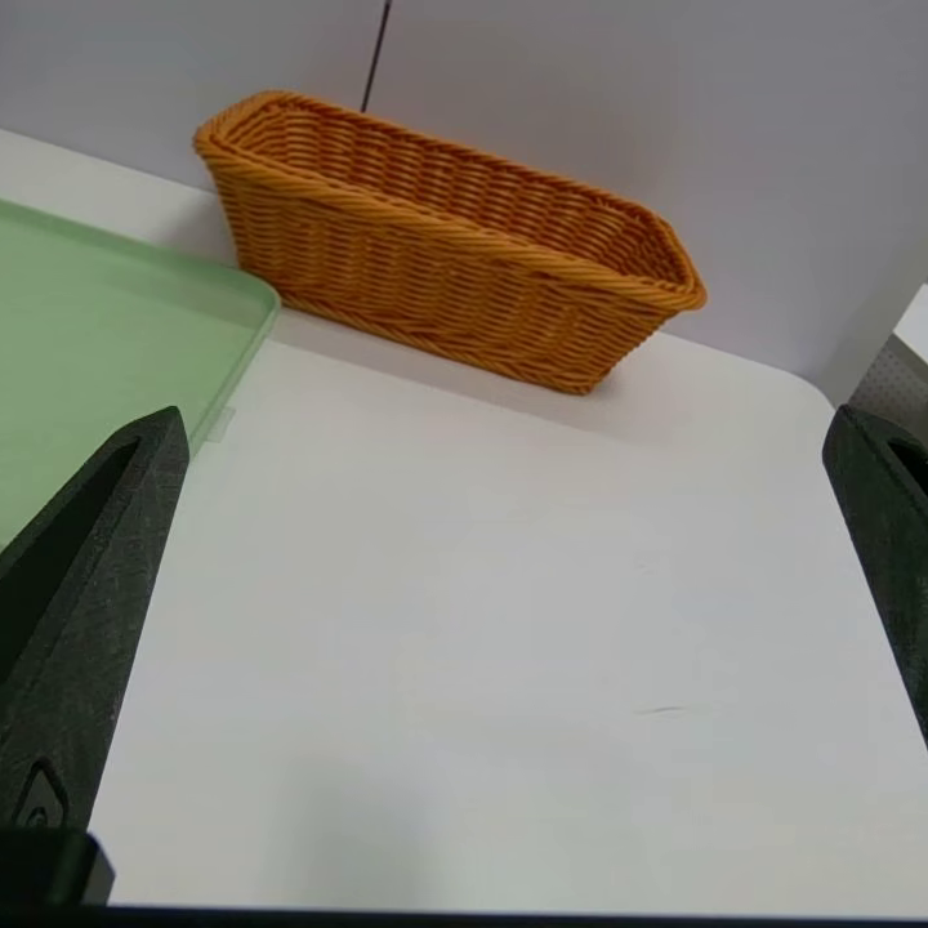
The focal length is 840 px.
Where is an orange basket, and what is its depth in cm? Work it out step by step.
Location: (478, 259)
Edges: (211, 173), (665, 319)
Size in the image = √((665 - 211)² + (319 - 173)²) = 477 px
Physical size ≈ 25.4 cm
Distance from the camera = focal length · physical size / size in the image = 840 · 25.4 / 477 = 44.7 cm
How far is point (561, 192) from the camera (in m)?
0.59
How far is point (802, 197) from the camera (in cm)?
59.8
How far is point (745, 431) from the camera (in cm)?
54.5
